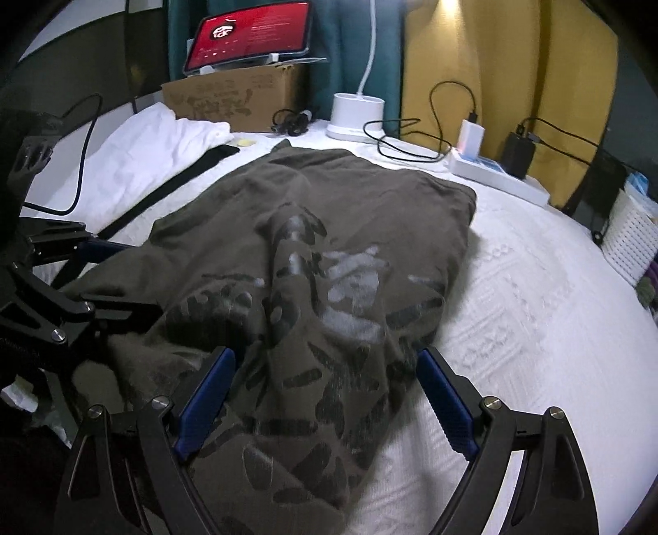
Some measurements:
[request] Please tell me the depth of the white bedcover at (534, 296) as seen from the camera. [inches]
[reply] It's about 6.5 inches away.
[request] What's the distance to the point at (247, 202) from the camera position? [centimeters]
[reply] That's 19.0 centimeters.
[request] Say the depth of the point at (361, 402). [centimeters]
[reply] About 9.7 centimeters from the camera.
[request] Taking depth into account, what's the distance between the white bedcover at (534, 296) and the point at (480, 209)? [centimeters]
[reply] Approximately 13.2 centimeters.
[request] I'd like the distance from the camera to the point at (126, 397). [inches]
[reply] 3.6 inches, roughly.
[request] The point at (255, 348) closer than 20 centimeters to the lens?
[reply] Yes
